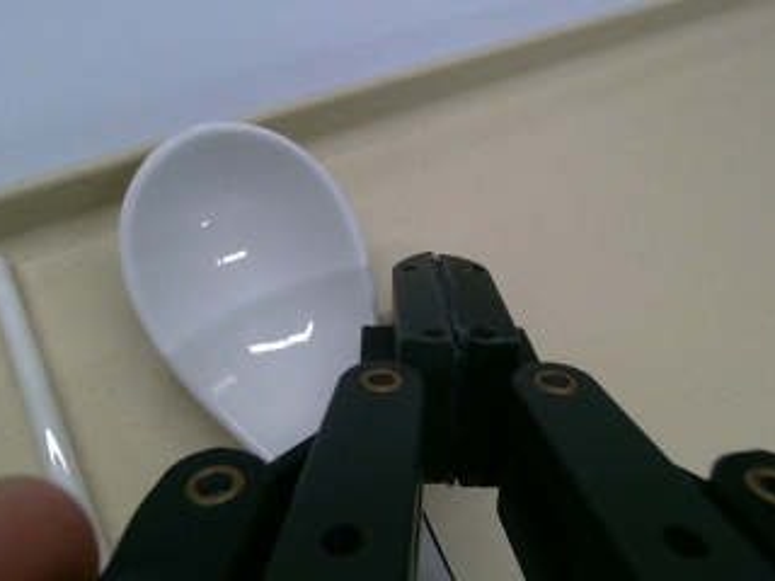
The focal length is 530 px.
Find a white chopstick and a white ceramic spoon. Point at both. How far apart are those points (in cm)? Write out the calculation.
White chopstick: at (32, 388), depth ≈ 9.2 cm
White ceramic spoon: at (238, 274), depth ≈ 10.2 cm
Difference in the image plane ≈ 3.9 cm
Depth difference = 10.2 − 9.2 = 1.0 cm
Distance = √(difference in the image plane² + depth difference²) = √(3.9² + 1.0²) = 4.0 cm
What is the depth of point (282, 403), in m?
0.10
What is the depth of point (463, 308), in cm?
8.5
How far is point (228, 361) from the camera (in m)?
0.10
